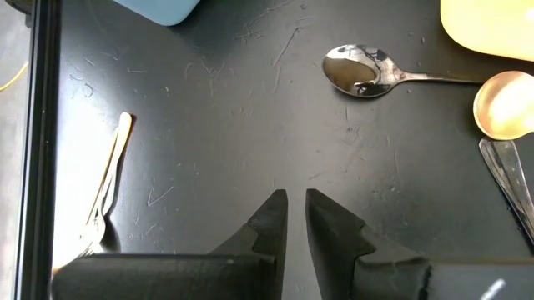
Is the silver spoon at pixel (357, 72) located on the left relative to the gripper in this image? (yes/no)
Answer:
No
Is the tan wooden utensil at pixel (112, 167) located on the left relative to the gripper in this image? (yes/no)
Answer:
Yes
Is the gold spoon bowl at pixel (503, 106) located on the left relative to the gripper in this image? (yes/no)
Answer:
No
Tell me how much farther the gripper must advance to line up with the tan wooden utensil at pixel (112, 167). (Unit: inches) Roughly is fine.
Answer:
The tan wooden utensil at pixel (112, 167) is 7 inches ahead.
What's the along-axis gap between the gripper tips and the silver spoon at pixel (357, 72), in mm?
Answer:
98 millimeters forward.
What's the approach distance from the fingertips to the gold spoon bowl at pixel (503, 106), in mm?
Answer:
About 61 millimeters.
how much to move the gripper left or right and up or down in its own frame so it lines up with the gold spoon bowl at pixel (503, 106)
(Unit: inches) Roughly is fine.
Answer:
To line the gripper up with the gold spoon bowl at pixel (503, 106) in its own frame, it should move 5 inches right and 1 inch up.
